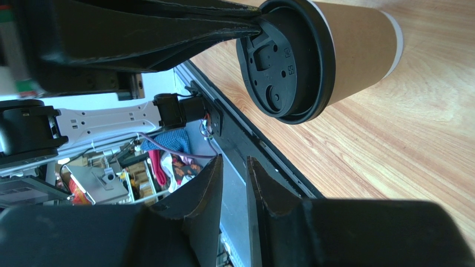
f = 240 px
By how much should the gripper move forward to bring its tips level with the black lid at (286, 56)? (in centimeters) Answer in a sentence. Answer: The black lid at (286, 56) is 4.5 cm ahead.
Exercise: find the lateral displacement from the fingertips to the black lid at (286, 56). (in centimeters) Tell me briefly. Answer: 3.2 cm to the right, roughly.
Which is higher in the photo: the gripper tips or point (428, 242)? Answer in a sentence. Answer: In the photo, the gripper tips appear higher than point (428, 242).
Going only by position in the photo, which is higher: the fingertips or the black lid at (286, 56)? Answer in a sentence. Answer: In the photo, the black lid at (286, 56) appears higher than the fingertips.
